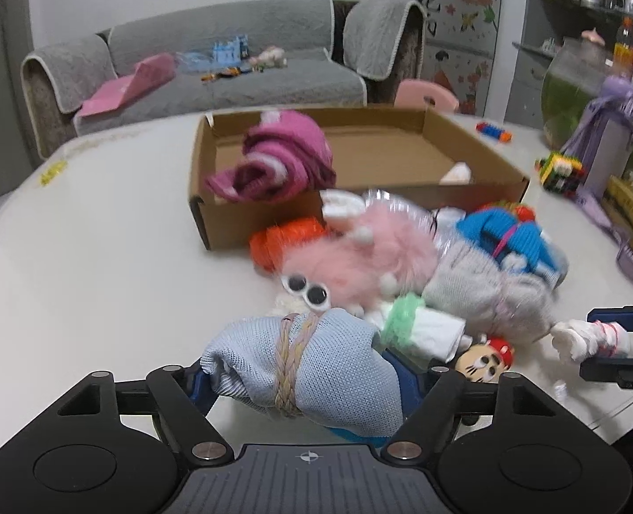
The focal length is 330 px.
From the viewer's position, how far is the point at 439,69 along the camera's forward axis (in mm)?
1288

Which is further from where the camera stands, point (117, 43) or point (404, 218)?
point (117, 43)

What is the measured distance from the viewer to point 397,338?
0.178 meters

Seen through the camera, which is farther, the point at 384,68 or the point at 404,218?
the point at 384,68

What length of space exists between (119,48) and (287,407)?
74.63 inches

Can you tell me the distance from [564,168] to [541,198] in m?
0.058

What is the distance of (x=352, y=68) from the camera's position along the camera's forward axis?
4.171ft

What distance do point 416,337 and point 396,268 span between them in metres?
0.045

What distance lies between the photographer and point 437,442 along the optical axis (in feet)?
0.196

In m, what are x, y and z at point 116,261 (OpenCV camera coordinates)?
(-0.173, 0.001, 0.249)

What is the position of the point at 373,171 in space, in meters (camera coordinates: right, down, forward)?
(0.064, -0.098, 0.365)

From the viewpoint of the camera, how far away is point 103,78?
1.169 meters

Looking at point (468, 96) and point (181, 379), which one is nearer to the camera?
point (181, 379)

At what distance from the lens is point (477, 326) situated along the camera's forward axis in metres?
0.179

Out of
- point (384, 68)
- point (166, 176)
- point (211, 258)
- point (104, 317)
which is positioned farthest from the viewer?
point (384, 68)

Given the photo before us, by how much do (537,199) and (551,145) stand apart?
31.4 centimetres

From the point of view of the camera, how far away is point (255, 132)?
0.784 feet

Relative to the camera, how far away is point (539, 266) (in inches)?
7.88

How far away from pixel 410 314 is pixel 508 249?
97 millimetres

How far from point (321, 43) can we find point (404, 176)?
1.464m

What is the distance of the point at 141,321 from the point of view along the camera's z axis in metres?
0.203

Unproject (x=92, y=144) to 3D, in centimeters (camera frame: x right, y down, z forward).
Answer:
(-41.0, -21.6, 48.5)

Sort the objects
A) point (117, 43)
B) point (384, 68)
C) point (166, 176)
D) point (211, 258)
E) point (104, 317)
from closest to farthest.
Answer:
point (104, 317)
point (211, 258)
point (166, 176)
point (384, 68)
point (117, 43)
